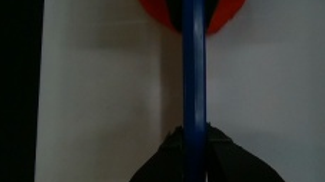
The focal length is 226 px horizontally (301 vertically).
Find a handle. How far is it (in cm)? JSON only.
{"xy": [193, 56], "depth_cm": 12.4}
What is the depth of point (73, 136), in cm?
16.9
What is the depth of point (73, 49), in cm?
17.8
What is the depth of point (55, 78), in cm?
17.6
